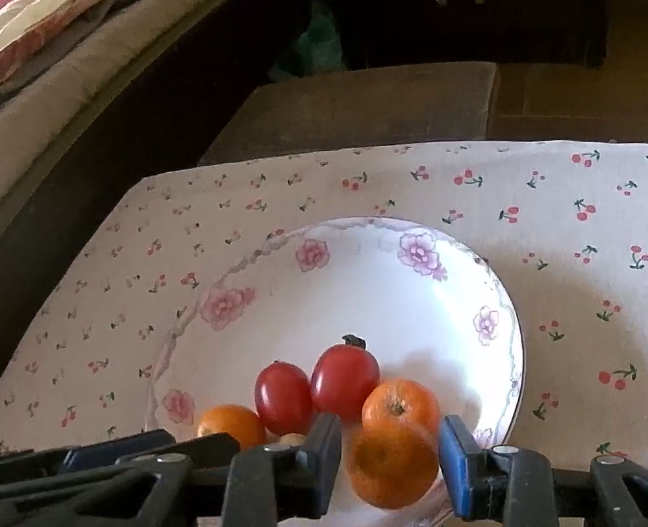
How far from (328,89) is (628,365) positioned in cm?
40.1

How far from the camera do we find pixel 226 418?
212mm

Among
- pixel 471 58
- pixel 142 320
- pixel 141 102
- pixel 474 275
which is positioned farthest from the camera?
pixel 471 58

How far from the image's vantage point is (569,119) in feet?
2.42

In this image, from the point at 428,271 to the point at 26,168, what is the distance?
40.0 centimetres

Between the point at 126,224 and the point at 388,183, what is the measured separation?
0.25 m

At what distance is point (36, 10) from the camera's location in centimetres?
42.4

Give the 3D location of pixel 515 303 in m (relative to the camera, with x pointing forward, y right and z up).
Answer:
(0.240, 0.100, -0.020)

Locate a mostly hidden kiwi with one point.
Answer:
(293, 438)

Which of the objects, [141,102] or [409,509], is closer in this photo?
[409,509]

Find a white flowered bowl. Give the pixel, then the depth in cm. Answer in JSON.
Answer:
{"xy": [384, 291], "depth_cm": 26.2}

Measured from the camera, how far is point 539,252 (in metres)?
0.26

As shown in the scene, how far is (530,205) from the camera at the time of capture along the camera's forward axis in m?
0.28

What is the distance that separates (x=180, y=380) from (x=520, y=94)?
814mm

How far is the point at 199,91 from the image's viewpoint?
0.63 metres

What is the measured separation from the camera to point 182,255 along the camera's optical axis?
36.9 cm

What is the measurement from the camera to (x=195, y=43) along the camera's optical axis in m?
0.62

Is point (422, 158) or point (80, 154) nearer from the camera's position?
point (422, 158)

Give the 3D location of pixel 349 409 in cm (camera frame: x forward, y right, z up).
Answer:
(20.8, 1.1, -6.4)
